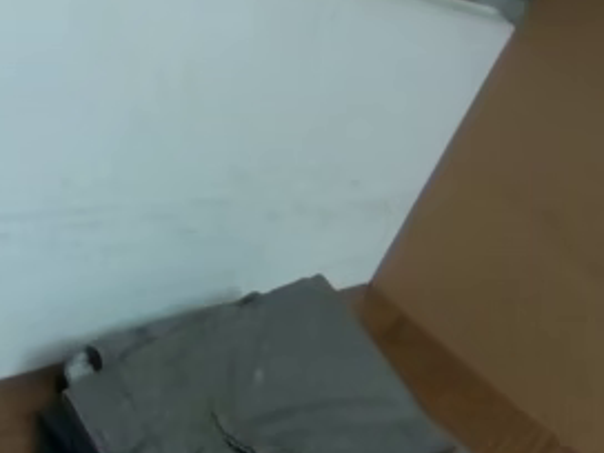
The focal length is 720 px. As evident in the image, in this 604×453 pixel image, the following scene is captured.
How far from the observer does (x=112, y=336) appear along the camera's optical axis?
1.678ft

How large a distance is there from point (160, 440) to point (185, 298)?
8.34 inches

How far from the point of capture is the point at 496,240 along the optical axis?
2.803 feet

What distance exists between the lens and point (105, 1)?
0.424 m

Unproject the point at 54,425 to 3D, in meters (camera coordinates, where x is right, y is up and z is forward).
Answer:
(-0.172, -0.138, 0.477)

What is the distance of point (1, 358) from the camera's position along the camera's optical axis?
533 mm

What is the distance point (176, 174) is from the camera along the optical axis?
1.841ft

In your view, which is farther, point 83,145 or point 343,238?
point 343,238

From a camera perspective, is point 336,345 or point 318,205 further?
point 318,205

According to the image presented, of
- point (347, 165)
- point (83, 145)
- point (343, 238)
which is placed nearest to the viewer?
point (83, 145)

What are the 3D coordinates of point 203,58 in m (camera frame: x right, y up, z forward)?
(-0.071, 0.117, 0.510)

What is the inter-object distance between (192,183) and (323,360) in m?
0.178

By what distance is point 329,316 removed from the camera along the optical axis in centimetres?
60.6

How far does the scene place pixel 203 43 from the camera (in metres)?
0.502

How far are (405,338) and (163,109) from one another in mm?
482

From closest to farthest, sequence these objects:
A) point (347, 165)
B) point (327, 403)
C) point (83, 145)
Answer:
point (83, 145), point (327, 403), point (347, 165)

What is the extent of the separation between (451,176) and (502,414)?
0.279 m

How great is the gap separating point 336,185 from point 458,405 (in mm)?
278

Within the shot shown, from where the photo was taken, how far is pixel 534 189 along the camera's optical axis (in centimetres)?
82.5

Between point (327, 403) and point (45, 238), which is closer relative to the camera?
point (45, 238)

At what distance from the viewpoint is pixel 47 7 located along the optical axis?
398mm

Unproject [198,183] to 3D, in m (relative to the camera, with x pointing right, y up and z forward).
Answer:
(-0.086, 0.035, 0.588)

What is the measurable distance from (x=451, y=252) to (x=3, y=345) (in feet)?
1.796
